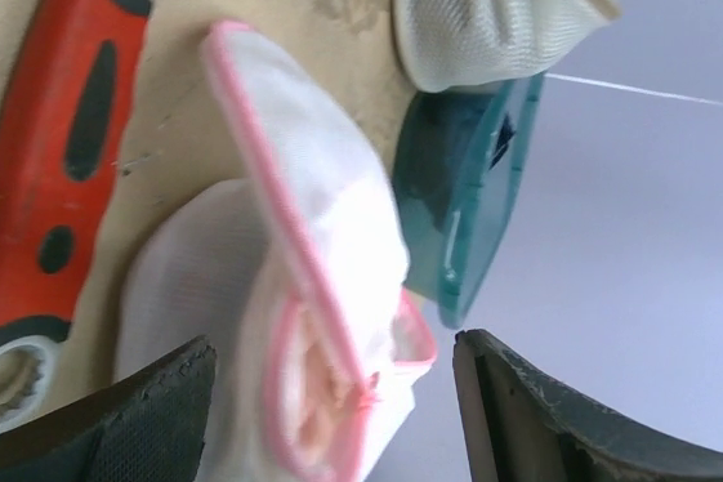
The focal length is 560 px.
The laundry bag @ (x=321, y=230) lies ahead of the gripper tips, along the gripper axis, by 0.041 meters.
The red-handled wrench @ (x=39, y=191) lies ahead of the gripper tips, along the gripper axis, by 0.027 meters.
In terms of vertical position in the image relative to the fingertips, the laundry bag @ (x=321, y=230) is further up.
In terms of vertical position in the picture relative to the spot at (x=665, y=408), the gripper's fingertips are further up.
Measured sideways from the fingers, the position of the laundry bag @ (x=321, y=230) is 0.008 meters to the left.
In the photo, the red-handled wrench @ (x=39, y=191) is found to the left of the gripper.
